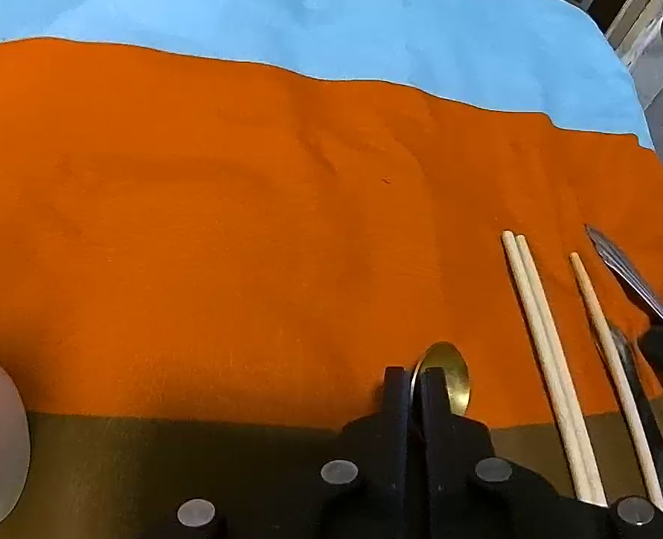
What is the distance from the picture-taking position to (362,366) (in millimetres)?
130

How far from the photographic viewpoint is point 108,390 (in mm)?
113

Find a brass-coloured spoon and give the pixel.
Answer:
(454, 377)

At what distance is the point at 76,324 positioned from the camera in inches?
4.71

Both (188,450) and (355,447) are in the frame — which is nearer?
(355,447)

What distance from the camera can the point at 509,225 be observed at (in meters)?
0.173

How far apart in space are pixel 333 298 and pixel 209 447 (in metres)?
0.058

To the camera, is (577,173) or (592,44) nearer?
(577,173)

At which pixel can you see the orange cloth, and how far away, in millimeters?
(194, 224), 143 millimeters

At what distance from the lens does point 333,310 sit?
0.452ft

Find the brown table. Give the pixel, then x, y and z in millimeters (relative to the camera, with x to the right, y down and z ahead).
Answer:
[194,463], at (-37, 49, 108)

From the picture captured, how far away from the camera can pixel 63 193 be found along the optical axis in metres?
0.137

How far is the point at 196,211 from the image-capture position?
0.145m

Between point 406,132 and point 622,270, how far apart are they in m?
0.114

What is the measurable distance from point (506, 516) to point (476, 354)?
79mm

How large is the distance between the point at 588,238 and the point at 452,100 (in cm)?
9.3

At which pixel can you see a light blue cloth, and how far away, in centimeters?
[241,0], 20.8 centimeters

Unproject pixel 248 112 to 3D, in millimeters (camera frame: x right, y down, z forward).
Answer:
(-34, -61, 172)

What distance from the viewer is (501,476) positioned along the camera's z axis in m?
0.071

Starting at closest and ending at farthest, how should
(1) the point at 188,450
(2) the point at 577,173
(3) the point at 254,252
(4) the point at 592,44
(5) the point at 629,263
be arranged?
(1) the point at 188,450 → (3) the point at 254,252 → (5) the point at 629,263 → (2) the point at 577,173 → (4) the point at 592,44

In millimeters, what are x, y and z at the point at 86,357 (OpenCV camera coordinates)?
(-71, 25, 116)
